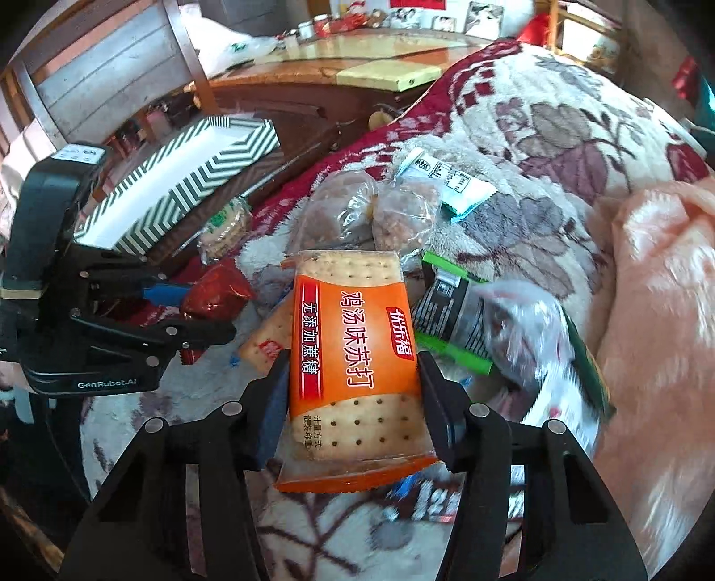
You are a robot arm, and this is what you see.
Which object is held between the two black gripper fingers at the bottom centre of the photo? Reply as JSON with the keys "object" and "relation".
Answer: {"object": "pack of crackers", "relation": "between the gripper fingers"}
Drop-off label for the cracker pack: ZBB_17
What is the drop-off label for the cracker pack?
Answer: The drop-off label for the cracker pack is ZBB_17.
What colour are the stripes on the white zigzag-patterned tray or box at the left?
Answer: Dark green
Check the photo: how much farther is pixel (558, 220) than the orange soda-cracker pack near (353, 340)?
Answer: 91 mm
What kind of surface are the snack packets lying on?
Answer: A soft floral-patterned blanket
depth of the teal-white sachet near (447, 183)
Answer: 197 mm
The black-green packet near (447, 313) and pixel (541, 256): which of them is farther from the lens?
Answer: pixel (541, 256)
